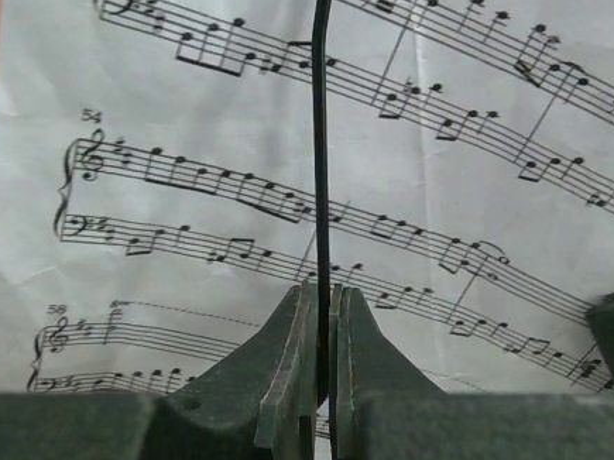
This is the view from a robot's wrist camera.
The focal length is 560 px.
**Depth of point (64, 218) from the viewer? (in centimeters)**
Roughly 14.7 centimeters.

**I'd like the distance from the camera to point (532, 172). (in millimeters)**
Roughly 138 millimeters.

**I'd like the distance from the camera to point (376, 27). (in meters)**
Roughly 0.128 meters.

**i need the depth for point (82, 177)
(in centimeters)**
Roughly 14.2 centimeters.

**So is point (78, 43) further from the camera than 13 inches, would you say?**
No.

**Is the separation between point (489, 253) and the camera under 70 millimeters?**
No.

